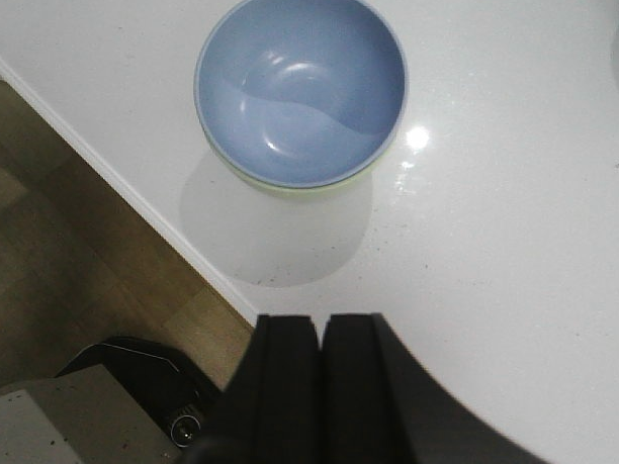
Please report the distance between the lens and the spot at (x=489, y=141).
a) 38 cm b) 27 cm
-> a
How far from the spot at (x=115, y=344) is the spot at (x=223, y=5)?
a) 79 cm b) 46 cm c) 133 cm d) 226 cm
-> a
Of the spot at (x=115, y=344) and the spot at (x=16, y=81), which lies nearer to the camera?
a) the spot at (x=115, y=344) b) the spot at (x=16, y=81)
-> b
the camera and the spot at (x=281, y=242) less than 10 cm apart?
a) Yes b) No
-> b
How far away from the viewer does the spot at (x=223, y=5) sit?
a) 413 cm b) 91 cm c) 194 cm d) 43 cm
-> d
